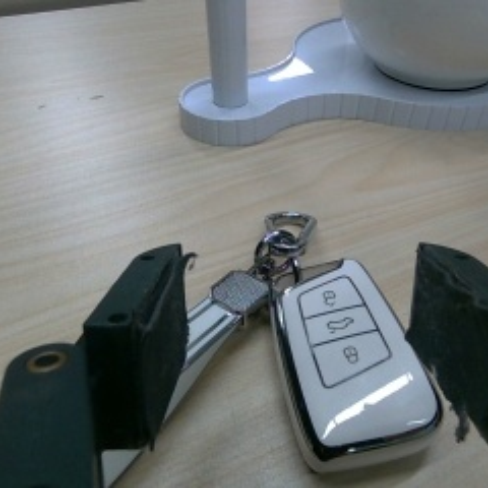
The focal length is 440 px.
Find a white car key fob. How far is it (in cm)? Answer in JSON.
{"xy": [364, 405], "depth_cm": 11.9}
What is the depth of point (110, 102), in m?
0.275
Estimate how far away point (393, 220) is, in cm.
19.9
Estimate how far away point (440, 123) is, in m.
0.258
